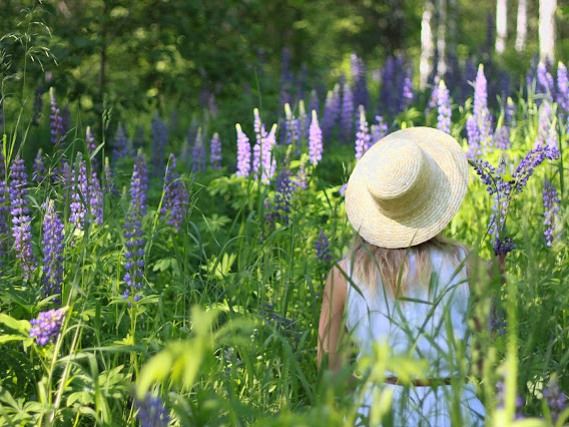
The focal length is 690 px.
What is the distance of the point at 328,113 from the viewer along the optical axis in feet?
21.1

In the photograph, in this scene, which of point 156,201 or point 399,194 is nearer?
point 399,194

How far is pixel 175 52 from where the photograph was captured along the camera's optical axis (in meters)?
7.86

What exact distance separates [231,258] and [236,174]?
193 centimetres

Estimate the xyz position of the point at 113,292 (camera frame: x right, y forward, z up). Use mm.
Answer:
(-687, 2764, -316)

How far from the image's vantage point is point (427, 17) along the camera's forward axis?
12.7 m

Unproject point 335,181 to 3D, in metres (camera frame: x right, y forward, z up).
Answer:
(0.41, 5.57, 0.26)

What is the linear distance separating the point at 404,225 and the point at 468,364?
0.69 meters

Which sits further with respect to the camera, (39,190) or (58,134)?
(58,134)

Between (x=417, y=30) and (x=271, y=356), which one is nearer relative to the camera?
(x=271, y=356)

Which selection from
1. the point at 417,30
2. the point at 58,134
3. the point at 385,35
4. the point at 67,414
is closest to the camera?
the point at 67,414

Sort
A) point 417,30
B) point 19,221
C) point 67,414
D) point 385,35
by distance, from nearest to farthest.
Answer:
point 67,414 < point 19,221 < point 385,35 < point 417,30

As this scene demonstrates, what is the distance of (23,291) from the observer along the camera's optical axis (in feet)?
9.11

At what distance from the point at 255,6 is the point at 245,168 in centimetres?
269

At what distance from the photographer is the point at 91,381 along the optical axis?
7.26ft

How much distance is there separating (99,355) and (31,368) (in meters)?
0.26

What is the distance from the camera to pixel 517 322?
234 centimetres

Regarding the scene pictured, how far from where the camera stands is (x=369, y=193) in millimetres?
2566

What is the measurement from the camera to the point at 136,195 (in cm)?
360

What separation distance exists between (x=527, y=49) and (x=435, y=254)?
1853 centimetres

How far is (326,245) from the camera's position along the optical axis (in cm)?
340

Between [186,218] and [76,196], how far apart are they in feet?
3.01

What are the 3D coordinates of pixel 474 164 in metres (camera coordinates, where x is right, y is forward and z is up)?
(0.76, 2.76, 0.19)
